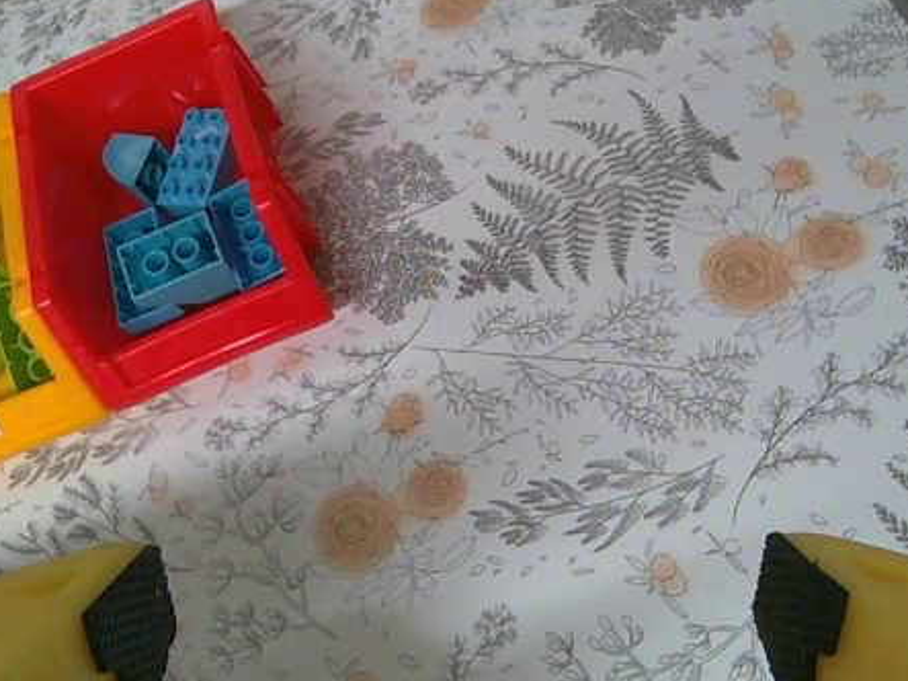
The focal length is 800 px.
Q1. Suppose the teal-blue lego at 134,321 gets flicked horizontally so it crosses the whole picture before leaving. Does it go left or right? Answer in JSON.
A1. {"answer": "right"}

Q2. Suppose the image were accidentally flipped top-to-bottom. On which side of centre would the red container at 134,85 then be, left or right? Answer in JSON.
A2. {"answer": "left"}

